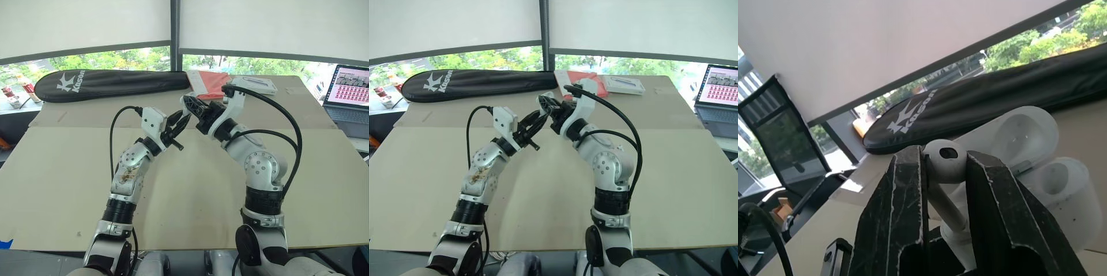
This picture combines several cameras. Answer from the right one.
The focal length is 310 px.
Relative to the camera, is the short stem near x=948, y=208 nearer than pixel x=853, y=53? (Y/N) Y.
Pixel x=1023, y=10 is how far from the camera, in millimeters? About 705 mm.
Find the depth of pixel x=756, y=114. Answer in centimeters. About 144 cm.
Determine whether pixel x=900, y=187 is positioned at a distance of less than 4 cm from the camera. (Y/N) N.
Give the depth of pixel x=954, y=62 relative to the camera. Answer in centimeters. About 89 cm.
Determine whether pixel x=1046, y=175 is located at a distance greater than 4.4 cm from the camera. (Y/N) Y.
